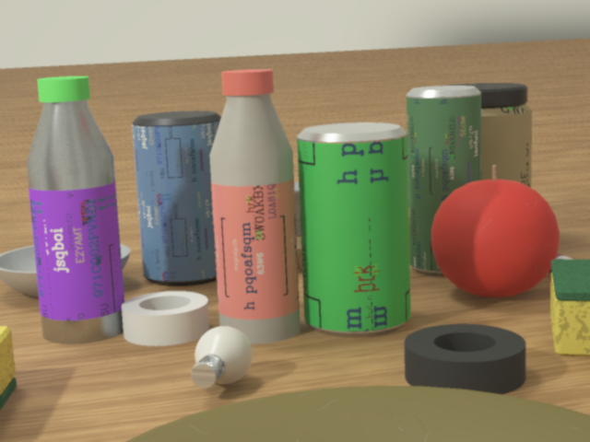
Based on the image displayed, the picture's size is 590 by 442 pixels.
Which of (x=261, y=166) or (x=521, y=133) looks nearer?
(x=261, y=166)

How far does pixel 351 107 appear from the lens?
6.811 ft

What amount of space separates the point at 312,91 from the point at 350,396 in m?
2.123

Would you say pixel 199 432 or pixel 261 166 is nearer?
pixel 199 432

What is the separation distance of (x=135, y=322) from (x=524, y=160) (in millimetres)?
350

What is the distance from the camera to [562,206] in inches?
38.04

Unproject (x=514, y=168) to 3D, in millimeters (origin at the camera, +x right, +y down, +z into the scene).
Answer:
(171, -41, 786)

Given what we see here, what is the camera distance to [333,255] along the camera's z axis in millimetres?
592

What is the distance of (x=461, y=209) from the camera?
0.649m

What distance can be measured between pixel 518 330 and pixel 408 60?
3413 millimetres

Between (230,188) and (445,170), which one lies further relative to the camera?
(445,170)

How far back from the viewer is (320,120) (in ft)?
6.067

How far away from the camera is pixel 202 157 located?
28.28 inches

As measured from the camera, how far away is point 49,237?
0.602m

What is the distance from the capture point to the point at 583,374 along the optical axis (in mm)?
528

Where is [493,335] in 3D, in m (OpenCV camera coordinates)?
(0.105, 0.061, 0.536)

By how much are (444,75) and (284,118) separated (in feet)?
3.853
